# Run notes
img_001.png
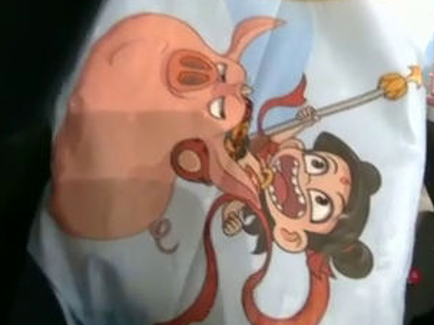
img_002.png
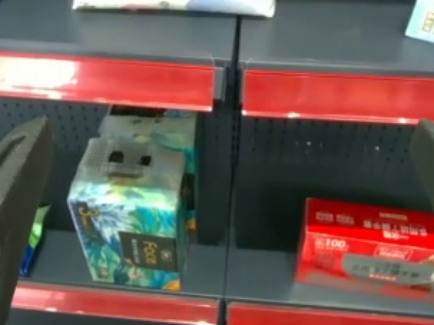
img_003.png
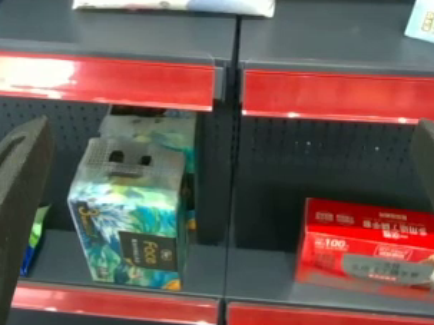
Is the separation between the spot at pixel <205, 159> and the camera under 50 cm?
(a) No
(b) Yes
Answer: a
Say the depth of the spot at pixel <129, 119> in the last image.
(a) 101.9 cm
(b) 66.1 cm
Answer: b
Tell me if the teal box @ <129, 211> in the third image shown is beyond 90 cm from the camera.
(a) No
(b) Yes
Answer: a
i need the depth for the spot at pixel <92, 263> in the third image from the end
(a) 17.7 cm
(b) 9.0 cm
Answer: b
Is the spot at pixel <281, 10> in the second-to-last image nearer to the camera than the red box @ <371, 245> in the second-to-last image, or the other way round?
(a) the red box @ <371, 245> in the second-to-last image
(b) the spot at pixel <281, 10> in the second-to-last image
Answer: b
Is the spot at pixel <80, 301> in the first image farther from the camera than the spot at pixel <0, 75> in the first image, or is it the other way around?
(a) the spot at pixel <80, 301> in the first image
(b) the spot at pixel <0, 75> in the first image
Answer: b
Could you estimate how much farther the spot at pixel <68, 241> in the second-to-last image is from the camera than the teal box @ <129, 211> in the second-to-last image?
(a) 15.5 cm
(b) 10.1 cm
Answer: a
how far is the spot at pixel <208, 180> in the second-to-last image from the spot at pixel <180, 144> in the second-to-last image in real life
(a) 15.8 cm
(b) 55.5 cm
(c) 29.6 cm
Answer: a
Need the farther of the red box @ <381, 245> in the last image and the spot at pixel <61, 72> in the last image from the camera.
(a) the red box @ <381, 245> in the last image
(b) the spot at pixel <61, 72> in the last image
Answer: a
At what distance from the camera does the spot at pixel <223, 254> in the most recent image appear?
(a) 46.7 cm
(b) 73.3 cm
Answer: b
